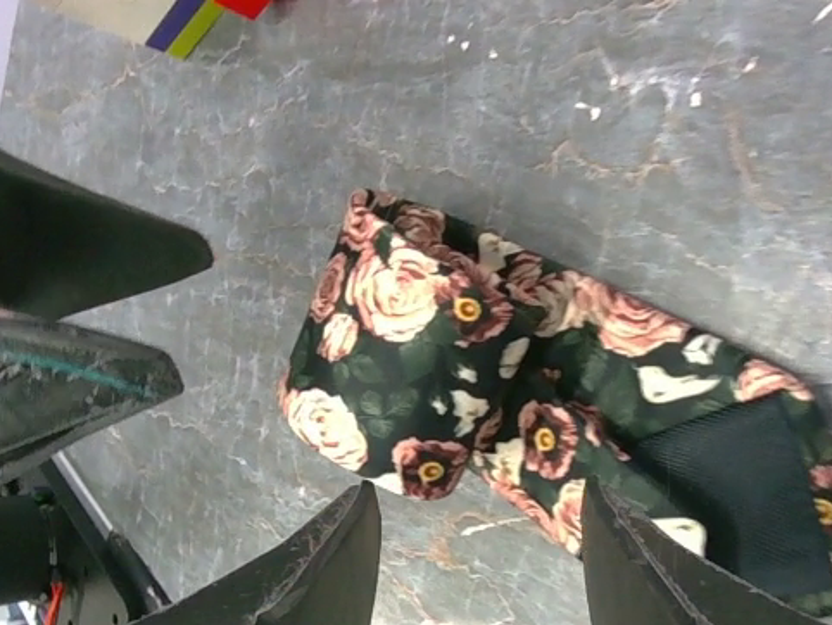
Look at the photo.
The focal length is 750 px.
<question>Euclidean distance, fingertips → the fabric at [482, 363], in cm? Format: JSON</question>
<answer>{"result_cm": 5.7}</answer>
